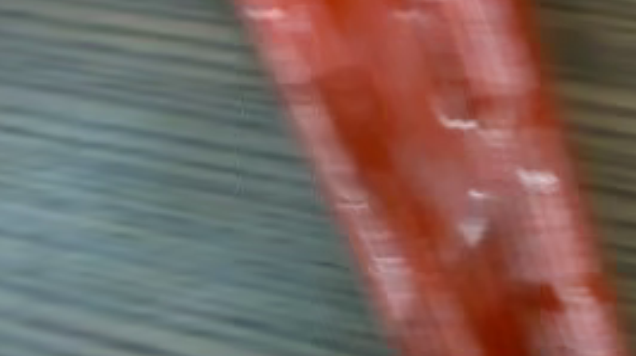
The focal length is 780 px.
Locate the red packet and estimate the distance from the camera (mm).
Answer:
(412, 96), 83 mm

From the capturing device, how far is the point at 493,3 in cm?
7.6

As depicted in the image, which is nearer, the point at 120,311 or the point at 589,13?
the point at 589,13

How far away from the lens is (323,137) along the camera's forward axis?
0.089m

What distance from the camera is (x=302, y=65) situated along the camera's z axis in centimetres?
8.5

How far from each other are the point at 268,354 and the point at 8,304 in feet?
0.141

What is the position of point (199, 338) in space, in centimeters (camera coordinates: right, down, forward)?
(-1.7, 2.3, 11.4)

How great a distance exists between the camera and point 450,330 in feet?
0.311

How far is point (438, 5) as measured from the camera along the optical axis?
0.078 m

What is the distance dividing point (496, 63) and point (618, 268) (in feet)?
0.099

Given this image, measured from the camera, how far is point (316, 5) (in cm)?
8.2

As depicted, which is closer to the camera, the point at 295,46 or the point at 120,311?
the point at 295,46

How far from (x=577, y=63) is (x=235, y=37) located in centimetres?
3.9

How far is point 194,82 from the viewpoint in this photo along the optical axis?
0.316 feet

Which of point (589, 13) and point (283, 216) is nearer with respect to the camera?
point (589, 13)

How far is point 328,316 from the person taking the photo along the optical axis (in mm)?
105

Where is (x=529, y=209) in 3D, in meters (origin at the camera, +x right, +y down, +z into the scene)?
(0.024, 0.003, 0.085)
